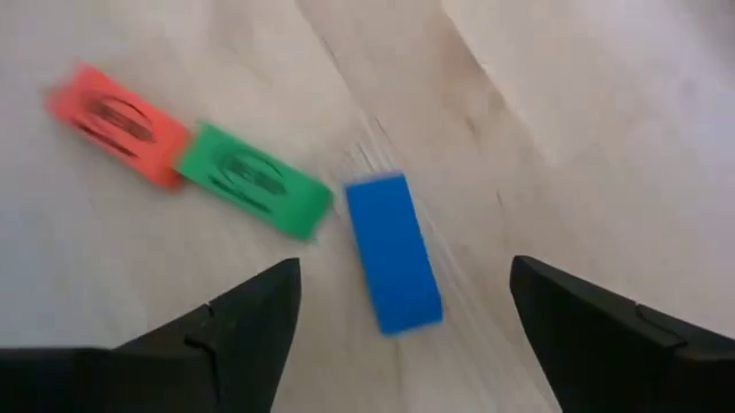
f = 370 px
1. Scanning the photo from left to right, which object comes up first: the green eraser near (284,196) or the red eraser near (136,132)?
the red eraser
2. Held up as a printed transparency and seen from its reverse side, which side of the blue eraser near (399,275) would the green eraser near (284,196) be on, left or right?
right
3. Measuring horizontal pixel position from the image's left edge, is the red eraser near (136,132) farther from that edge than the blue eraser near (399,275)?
no
